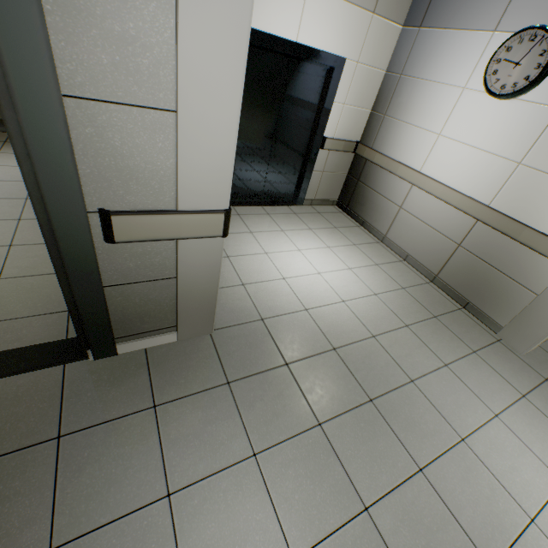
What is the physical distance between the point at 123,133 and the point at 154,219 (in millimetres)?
418

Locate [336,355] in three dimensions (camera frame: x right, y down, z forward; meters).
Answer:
(0.56, 0.72, 2.42)

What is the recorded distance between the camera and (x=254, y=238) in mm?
3672

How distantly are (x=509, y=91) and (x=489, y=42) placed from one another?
636 millimetres

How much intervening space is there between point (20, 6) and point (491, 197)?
153 inches

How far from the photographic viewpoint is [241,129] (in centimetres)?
374

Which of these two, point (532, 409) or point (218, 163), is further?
point (532, 409)

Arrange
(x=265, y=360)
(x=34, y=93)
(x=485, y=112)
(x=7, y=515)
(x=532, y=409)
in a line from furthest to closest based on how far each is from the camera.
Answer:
(x=485, y=112)
(x=532, y=409)
(x=265, y=360)
(x=7, y=515)
(x=34, y=93)

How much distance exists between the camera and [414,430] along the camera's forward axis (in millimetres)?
2033

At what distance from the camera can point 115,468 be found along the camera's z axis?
149cm

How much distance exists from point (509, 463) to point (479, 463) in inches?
10.2

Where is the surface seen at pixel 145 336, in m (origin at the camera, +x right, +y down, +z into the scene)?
(-0.95, 0.46, 2.04)

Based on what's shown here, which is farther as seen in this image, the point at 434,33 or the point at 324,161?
the point at 324,161

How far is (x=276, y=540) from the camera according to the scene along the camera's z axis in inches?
55.3

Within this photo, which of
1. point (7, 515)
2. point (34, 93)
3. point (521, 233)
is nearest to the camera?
point (34, 93)

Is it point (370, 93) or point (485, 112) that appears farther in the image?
point (370, 93)

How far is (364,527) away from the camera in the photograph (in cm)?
153

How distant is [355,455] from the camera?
1811 millimetres

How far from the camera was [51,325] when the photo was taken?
2.06 meters

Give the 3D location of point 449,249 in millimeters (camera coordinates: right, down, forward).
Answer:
(2250, -314, 3521)

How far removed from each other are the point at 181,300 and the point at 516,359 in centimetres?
344

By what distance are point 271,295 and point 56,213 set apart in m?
1.93

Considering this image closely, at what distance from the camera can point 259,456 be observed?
66.2 inches
